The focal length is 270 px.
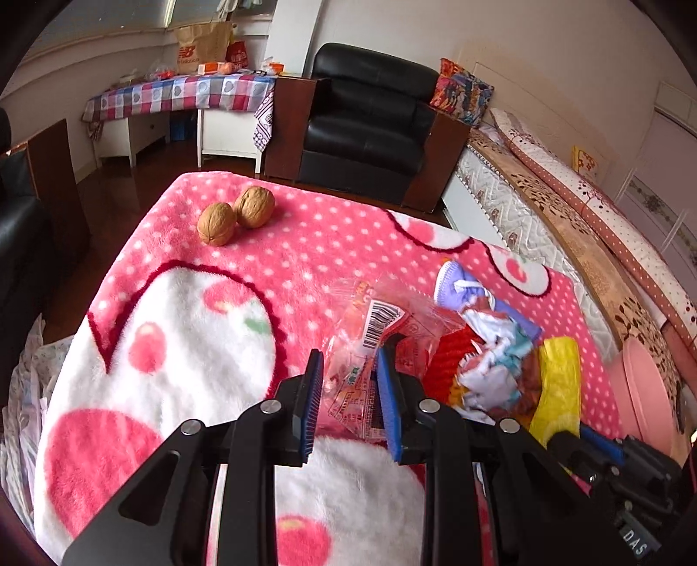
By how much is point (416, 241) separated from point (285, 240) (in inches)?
4.88

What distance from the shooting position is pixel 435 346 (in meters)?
0.125

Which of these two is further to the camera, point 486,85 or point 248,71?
point 486,85

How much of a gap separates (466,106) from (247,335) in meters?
1.728

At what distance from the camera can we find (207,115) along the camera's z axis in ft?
3.280

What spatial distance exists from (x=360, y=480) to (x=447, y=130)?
4.232ft

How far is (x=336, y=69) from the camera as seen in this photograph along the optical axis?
119.8 cm

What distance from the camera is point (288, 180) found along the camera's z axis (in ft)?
4.088

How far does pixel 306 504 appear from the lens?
0.097 metres

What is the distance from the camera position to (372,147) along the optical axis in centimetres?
108.7

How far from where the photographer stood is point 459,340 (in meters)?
0.126

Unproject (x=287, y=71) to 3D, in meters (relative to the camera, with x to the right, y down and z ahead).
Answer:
(-0.387, -1.354, 1.254)

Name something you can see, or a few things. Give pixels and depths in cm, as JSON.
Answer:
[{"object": "yellow wrapper", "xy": [560, 383], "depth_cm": 10.1}, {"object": "barcode", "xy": [375, 322], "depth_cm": 12.1}]

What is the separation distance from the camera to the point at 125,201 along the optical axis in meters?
0.912

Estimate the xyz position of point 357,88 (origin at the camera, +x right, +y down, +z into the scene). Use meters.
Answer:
(0.050, -1.138, 1.236)

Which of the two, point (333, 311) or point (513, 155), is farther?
point (513, 155)

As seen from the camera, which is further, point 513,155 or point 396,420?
point 513,155

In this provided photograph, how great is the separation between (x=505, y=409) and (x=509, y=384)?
0.047 ft
